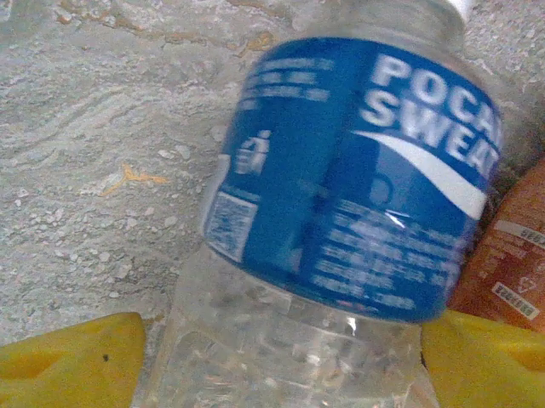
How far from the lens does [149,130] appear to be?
11.0cm

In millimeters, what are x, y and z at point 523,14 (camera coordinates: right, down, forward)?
(94, -73, 127)

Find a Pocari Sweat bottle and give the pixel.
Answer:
[358,170]

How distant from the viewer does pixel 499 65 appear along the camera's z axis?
127 millimetres

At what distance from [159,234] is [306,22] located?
89mm

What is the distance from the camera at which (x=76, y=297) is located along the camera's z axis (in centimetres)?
11.1

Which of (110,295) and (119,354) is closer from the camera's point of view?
(119,354)

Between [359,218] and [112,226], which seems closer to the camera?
[359,218]

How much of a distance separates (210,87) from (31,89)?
2.19 inches

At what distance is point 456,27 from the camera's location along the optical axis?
123 millimetres

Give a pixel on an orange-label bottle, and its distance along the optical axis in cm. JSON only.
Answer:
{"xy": [502, 256], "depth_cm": 10.1}

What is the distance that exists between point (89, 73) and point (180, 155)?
0.04 m

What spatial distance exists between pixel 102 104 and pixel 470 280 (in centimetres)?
13.2

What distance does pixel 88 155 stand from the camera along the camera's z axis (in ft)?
0.35

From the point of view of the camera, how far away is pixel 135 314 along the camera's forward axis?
90 mm

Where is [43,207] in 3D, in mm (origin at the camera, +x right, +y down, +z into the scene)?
(-75, 1, 107)

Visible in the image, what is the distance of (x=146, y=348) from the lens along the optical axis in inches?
4.54

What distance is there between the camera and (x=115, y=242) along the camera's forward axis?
0.11 meters

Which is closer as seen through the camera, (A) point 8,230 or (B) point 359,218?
(B) point 359,218
